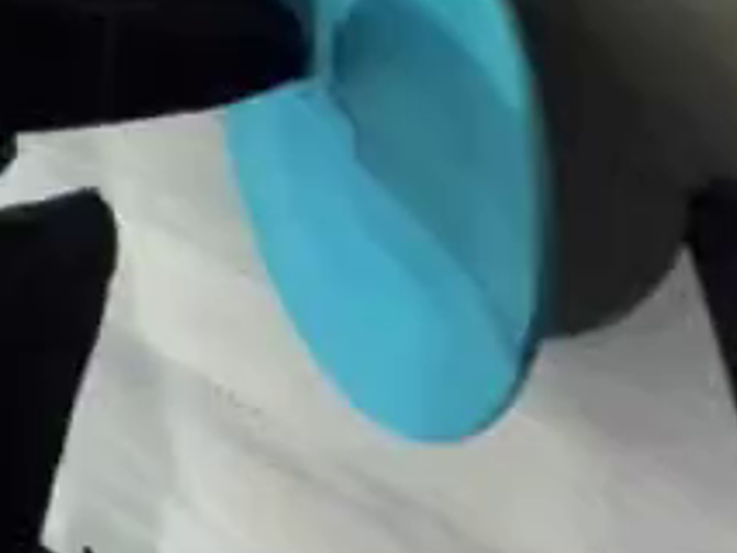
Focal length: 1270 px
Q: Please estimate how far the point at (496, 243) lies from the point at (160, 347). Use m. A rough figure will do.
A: 0.19 meters
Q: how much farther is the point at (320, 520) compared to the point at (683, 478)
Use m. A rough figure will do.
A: 0.11 meters
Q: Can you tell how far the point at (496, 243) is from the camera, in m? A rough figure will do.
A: 0.20 meters
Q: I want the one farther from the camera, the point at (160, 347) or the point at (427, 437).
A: the point at (160, 347)
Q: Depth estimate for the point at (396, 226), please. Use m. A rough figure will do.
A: 0.24 meters
